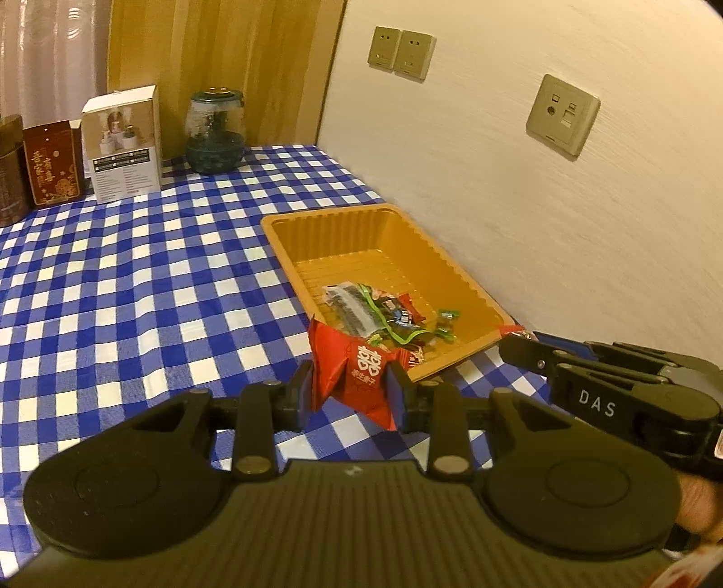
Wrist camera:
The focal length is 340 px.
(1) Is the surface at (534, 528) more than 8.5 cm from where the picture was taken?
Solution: Nope
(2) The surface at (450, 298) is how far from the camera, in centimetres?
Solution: About 42.3 cm
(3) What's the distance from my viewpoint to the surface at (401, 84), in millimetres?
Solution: About 541 mm
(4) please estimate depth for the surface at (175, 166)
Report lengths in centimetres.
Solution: About 61.3 cm
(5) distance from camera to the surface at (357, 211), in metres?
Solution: About 0.476 m
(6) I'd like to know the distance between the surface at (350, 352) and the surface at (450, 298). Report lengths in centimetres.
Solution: About 30.3 cm
